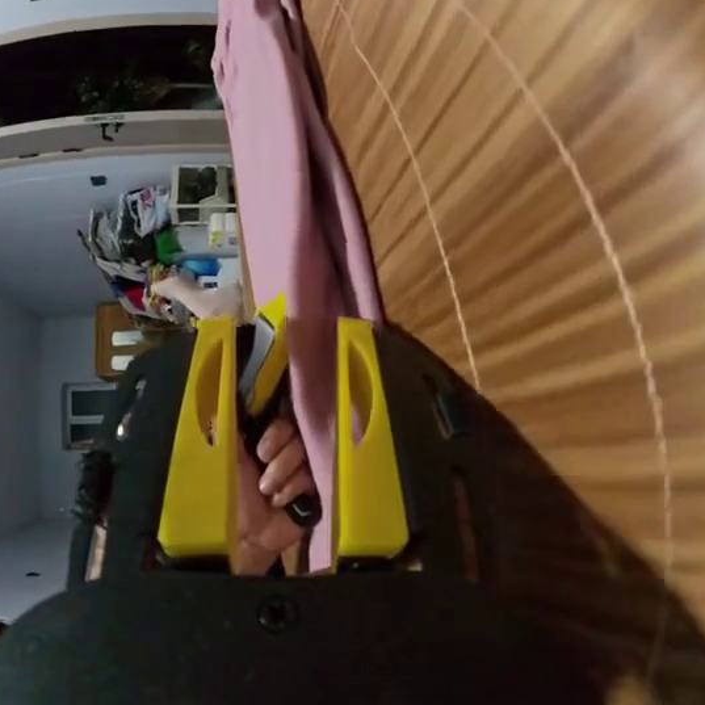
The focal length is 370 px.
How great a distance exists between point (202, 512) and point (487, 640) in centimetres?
5.5

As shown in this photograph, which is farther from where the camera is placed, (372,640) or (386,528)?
(386,528)

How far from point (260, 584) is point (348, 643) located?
0.63 inches

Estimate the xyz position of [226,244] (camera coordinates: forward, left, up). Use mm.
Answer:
(2343, 850, 740)

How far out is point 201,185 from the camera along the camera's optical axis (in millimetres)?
2155

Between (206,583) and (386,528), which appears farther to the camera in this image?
(386,528)

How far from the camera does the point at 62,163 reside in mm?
1706

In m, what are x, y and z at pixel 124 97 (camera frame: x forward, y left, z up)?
(1.931, 1.589, 1.864)

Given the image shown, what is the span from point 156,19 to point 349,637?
2.045 metres

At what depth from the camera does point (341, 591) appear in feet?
0.163

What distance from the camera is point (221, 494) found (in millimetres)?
67

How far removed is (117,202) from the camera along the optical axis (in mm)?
2243

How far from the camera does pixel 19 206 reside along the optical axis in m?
1.880

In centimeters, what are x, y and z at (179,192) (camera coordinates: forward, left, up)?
(211.3, 112.4, 106.9)

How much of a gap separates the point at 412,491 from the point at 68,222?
333.4cm

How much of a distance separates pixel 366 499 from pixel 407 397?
31 millimetres

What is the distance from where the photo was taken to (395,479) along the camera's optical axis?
2.97 inches

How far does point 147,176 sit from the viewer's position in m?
2.112

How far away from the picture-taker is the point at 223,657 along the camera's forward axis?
0.127 feet

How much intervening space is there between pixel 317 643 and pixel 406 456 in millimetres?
44
